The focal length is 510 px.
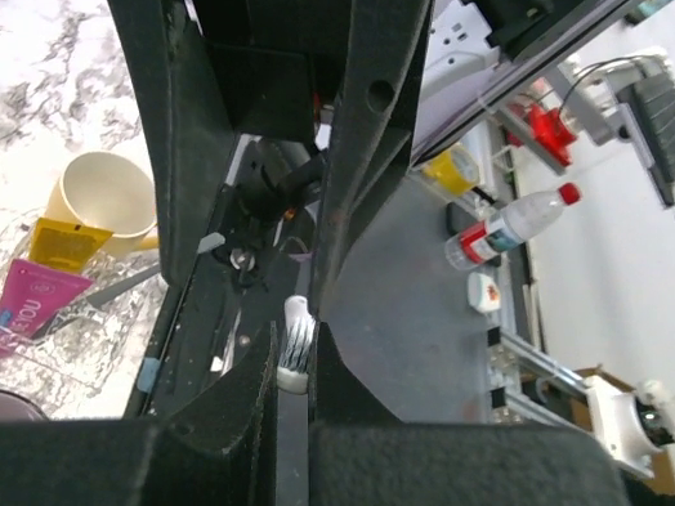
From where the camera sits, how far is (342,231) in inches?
6.82

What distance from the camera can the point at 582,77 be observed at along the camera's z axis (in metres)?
0.757

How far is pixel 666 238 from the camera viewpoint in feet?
7.654

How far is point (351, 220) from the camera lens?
7.83 inches

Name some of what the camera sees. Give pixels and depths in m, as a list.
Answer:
- cream mug (104,193): 0.447 m

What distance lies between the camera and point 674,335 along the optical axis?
7.060 feet

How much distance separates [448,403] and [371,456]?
0.736m

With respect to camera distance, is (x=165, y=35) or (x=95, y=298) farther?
(x=95, y=298)

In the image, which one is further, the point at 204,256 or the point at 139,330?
the point at 204,256

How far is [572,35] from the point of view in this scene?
694mm

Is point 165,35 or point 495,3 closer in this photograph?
point 165,35

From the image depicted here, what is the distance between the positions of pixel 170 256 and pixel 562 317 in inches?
106.23

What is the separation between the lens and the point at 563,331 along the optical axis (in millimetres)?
2552

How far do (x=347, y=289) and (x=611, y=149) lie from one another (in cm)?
257.5

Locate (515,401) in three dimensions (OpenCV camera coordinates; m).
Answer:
(0.282, 0.235, 0.797)

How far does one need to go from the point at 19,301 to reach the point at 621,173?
9.484 ft

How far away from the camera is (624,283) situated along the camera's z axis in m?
2.398

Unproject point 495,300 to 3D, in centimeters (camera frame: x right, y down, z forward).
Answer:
(27.3, 8.3, 88.2)
